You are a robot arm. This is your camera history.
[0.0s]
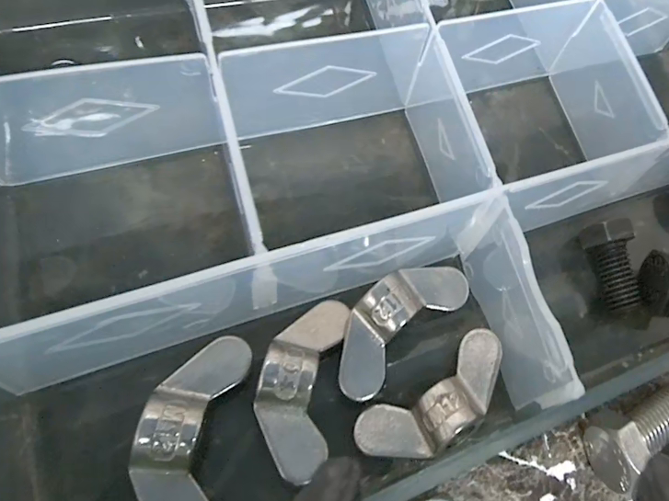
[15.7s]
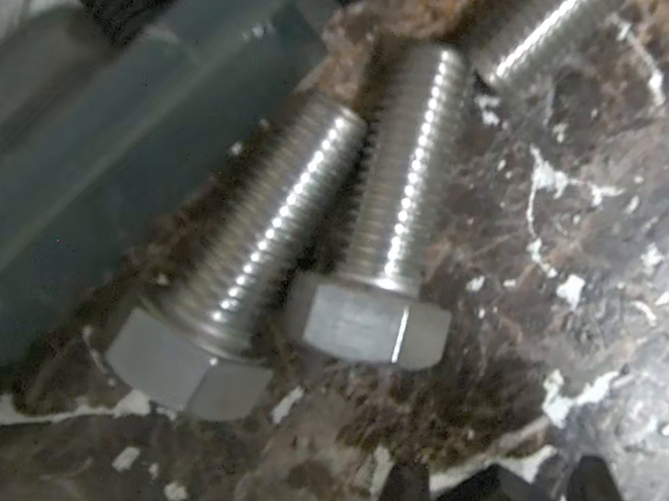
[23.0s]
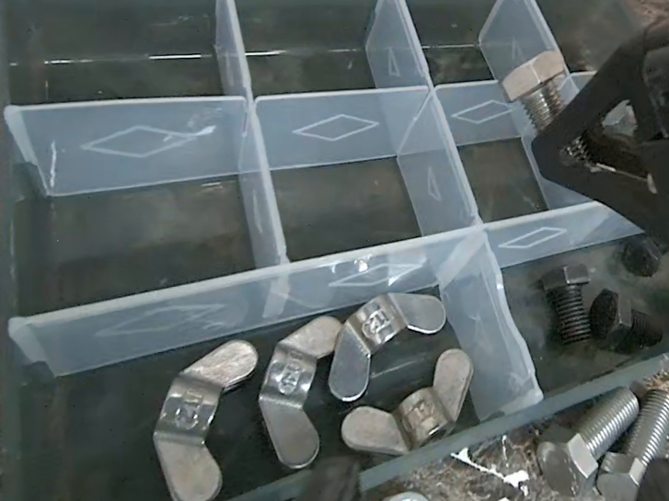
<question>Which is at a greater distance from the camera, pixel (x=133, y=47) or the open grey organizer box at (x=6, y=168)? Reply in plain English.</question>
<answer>Pixel (x=133, y=47) is more distant.</answer>
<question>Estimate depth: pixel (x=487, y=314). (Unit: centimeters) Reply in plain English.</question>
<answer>It's 23.9 centimetres away.</answer>
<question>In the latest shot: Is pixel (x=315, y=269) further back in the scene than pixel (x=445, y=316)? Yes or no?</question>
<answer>no</answer>
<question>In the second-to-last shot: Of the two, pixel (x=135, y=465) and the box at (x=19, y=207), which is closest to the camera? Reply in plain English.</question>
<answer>The closer one is the box at (x=19, y=207).</answer>
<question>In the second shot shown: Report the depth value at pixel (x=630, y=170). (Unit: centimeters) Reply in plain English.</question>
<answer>Around 10.8 centimetres.</answer>
